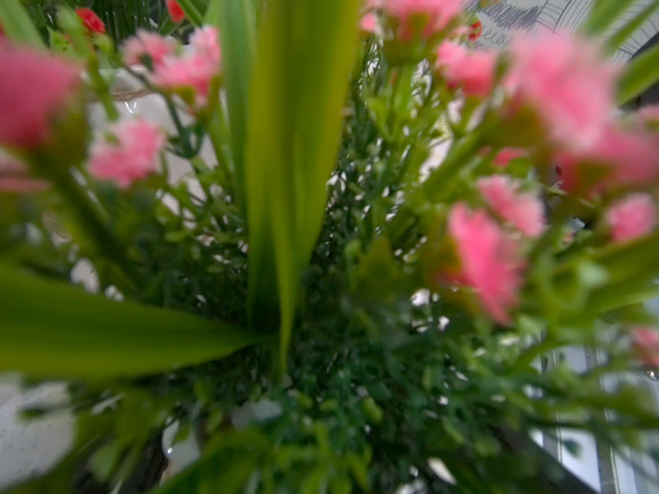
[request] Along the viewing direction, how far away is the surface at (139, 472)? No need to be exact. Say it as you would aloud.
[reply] Eight centimetres
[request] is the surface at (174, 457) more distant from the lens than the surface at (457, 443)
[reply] Yes
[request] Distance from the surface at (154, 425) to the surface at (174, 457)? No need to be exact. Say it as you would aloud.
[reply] Three centimetres
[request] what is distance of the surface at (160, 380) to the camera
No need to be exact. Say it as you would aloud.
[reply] Eight centimetres
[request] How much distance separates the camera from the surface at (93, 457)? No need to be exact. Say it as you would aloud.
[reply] Six centimetres
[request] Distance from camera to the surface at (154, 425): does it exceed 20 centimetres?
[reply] No
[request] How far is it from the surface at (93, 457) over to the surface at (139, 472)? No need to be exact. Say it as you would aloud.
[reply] Two centimetres
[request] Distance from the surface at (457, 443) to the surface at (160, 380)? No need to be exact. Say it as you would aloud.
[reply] Eight centimetres
